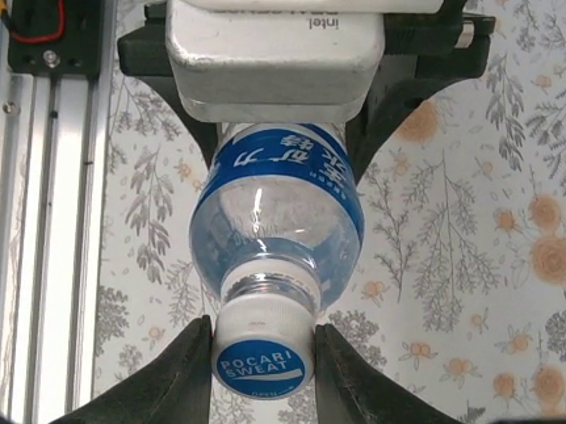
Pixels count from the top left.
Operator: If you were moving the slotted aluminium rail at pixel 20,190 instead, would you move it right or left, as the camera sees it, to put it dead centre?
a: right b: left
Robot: a
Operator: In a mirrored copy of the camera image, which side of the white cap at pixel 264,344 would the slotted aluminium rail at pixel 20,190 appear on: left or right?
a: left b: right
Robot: b
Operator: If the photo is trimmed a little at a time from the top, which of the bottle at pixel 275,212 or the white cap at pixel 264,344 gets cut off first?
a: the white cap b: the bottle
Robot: b
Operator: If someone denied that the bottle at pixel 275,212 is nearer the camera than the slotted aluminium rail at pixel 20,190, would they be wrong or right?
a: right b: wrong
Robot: b
